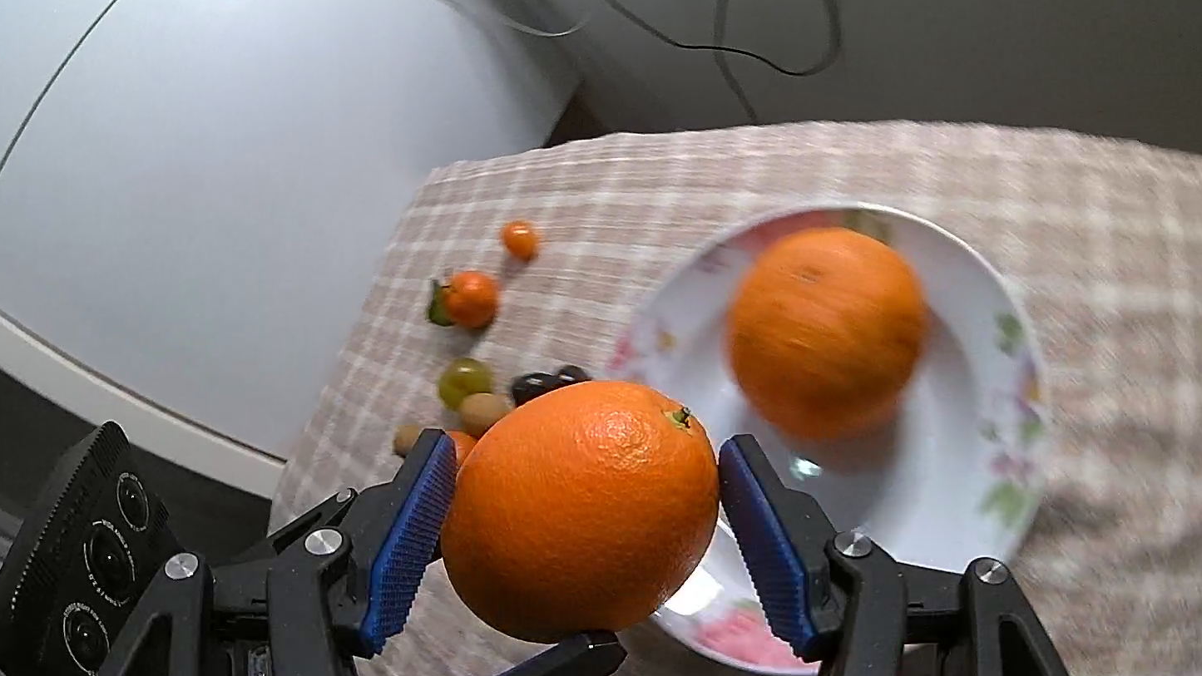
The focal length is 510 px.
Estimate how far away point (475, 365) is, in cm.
30.4
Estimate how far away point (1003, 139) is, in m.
0.185
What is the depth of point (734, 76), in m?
0.552
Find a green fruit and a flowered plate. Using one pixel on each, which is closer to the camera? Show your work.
Green fruit: at (464, 377), depth: about 29.8 cm
Flowered plate: at (941, 486), depth: about 14.0 cm
Depths: 14.0 < 29.8
Closer: flowered plate
